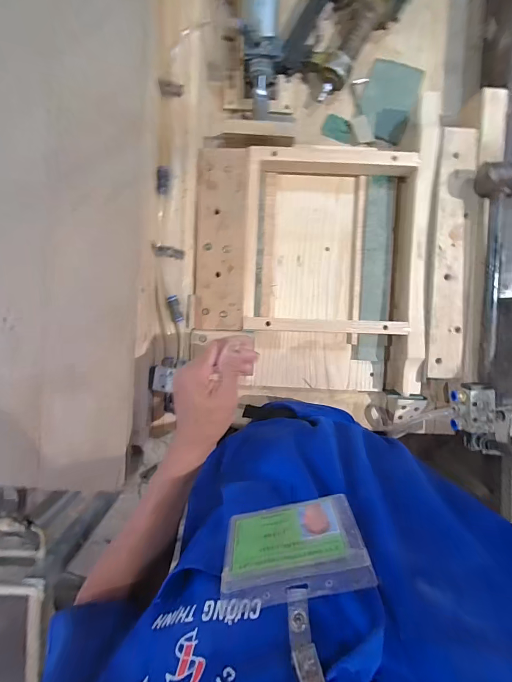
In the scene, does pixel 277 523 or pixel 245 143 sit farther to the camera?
pixel 245 143

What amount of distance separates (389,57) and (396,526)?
743 mm

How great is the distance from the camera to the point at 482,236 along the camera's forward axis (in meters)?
0.502

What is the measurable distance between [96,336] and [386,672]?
0.433 metres

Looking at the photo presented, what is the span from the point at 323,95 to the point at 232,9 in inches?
9.51

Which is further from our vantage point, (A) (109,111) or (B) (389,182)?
(B) (389,182)

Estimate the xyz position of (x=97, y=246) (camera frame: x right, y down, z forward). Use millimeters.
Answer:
(-215, -130, 450)

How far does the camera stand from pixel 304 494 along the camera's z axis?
1.018 ft

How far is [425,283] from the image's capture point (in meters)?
0.523

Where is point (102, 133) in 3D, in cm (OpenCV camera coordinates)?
(-20.1, -27.4, 42.6)

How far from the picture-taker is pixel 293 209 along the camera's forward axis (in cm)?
56.7

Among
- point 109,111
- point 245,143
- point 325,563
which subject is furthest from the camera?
point 245,143

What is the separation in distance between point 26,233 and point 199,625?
47.7 cm

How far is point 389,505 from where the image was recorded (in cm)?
30.2

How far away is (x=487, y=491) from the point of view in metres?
1.413

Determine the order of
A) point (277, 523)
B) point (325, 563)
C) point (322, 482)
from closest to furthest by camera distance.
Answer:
point (325, 563)
point (277, 523)
point (322, 482)

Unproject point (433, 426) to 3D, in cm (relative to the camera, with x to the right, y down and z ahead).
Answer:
(33.8, 16.0, 61.8)

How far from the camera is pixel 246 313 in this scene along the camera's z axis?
0.532 m

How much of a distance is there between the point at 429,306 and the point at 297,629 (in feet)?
1.552

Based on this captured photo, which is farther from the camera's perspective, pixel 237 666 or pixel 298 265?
pixel 298 265

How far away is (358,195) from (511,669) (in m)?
0.575

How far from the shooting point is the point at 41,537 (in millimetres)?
872

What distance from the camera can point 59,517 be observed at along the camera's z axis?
1.048 m
